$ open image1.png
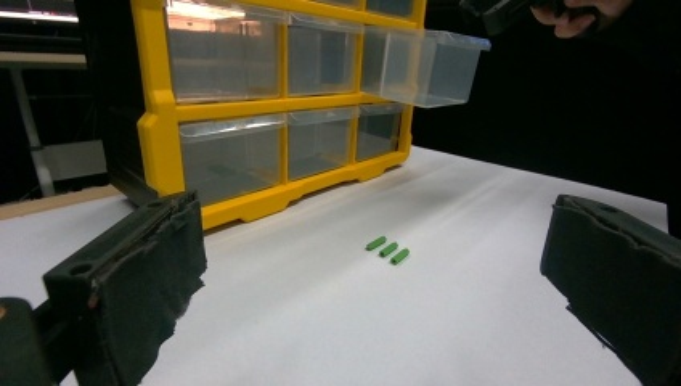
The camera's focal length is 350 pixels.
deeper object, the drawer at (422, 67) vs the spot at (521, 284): The drawer at (422, 67).
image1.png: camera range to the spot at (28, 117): 1304 mm.
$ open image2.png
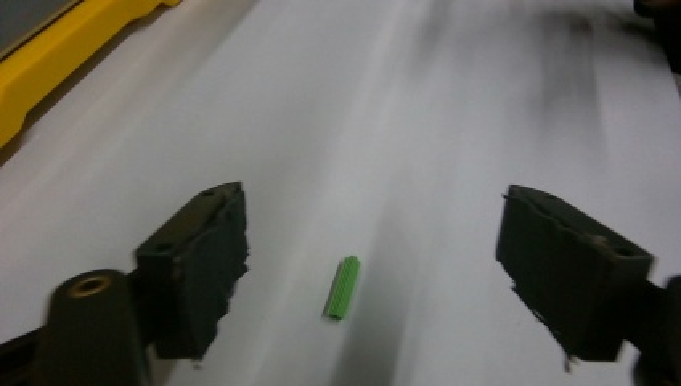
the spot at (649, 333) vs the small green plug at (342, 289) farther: The small green plug at (342, 289).
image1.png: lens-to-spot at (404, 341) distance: 223 mm.
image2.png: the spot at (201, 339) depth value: 69 mm.
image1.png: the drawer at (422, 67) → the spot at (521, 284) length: 244 mm.
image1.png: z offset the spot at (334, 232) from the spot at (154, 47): 101 mm.
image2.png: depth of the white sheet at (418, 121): 193 mm.
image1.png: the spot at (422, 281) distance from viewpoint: 285 mm.
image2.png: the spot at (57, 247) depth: 132 mm.
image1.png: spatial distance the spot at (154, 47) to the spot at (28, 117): 1491 mm.
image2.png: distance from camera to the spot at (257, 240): 144 mm.
